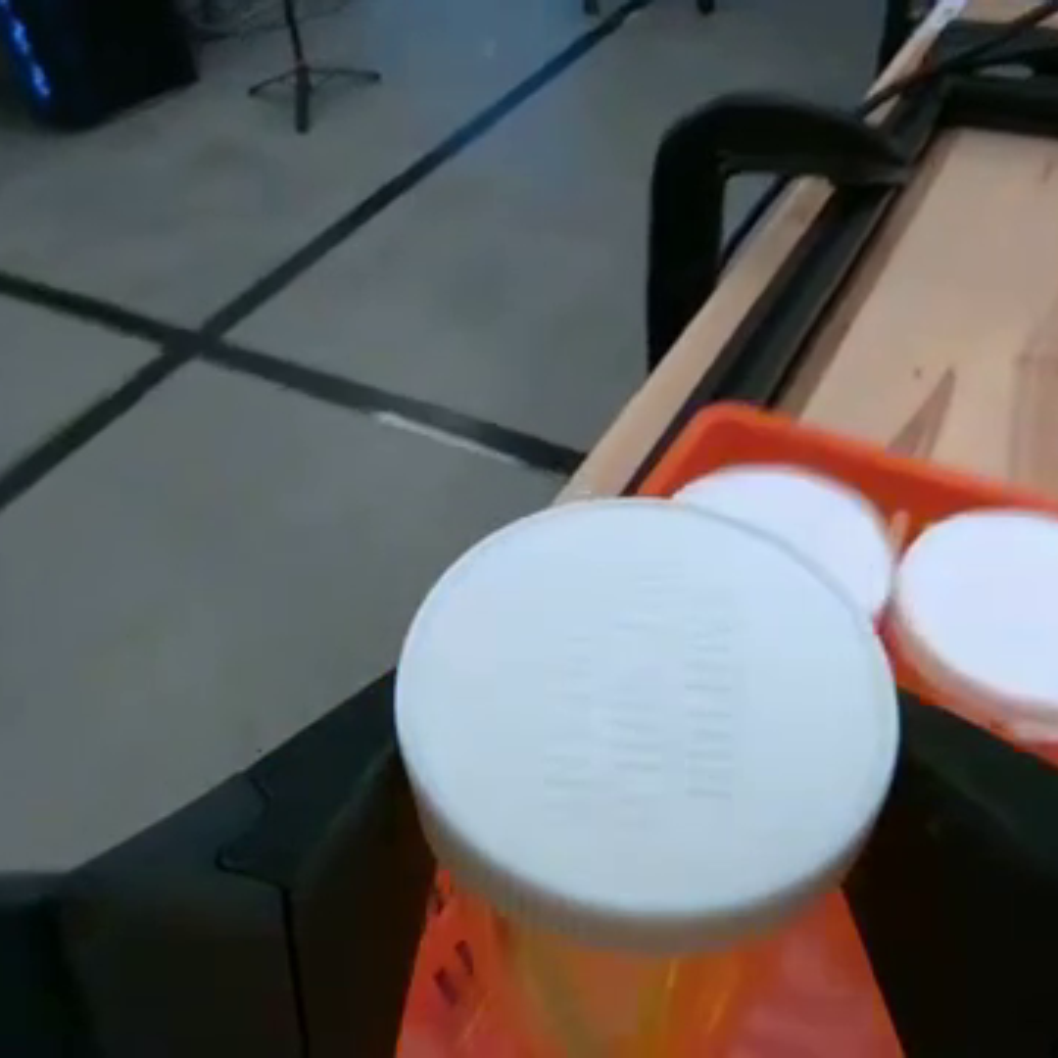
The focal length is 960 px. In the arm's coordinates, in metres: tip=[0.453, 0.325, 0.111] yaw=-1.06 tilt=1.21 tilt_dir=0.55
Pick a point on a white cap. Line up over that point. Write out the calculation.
White cap: at (645, 692)
Spot straight below the gripper: (638, 707)
Offset right in the picture ≈ 0.000 m
Offset up in the picture ≈ -0.020 m
Picture right, in the arm's axes = (cos(yaw), sin(yaw)) = (cos(-1.06), sin(-1.06)) = (0.489, -0.872)
Picture up, in the arm's axes = (-sin(yaw), cos(yaw)) = (0.872, 0.489)
Move = offset right × picture right + offset up × picture up = 0.000 × (0.489, -0.872) + (-0.020) × (0.872, 0.489) = (-0.017, -0.010) m
Goal = tip + move = (0.453, 0.325) + (-0.017, -0.010) = (0.436, 0.315) m
Length of the move = √((-0.017)² + (-0.010)²) = 0.01972 m
Lined up before moving (within 0.02 m)? 0.01972 < 0.02, so yes
